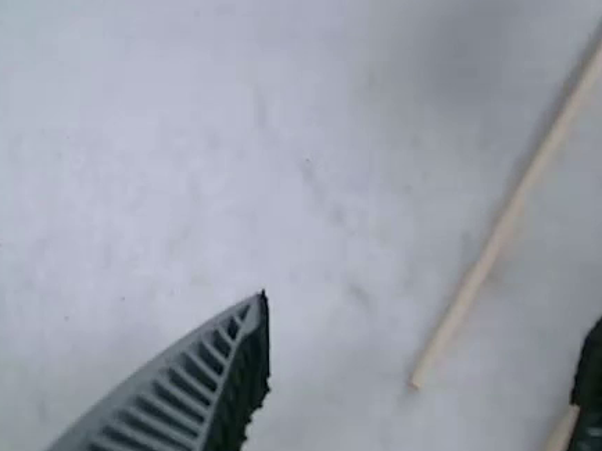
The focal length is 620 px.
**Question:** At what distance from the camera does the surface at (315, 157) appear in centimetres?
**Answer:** The camera sees the surface at (315, 157) at a depth of 24.1 cm.

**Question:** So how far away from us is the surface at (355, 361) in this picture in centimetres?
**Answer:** The surface at (355, 361) sits 20.2 cm from the camera.

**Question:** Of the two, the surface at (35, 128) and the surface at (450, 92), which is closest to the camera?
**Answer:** Between the surface at (35, 128) and the surface at (450, 92), the one closer to the camera is the surface at (450, 92).

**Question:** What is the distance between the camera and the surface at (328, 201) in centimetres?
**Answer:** The camera sees the surface at (328, 201) at a depth of 23.1 cm.

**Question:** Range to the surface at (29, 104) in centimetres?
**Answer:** From the viewpoint of this photo, the surface at (29, 104) is 28.9 cm away.

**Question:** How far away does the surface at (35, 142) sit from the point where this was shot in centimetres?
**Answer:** Along the camera's viewing axis, the surface at (35, 142) is 27.6 cm out.

